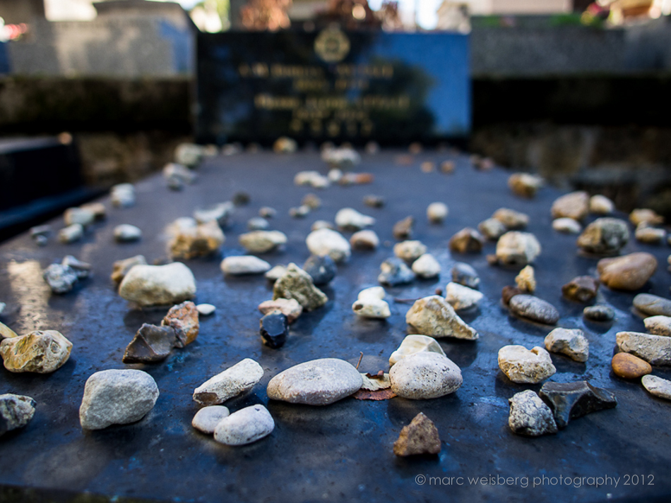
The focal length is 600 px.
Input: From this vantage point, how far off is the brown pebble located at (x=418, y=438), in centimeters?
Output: Maybe 33.6 cm.
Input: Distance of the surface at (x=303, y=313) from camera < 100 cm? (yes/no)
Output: Yes.
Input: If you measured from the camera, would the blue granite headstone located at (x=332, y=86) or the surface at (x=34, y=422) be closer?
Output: The closer one is the surface at (x=34, y=422).
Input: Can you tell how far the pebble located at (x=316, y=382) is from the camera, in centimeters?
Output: About 37.6 cm.
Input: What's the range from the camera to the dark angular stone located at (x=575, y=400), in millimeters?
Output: About 363 mm.
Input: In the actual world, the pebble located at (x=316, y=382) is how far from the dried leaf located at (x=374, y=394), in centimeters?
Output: Close to 4.0 cm.
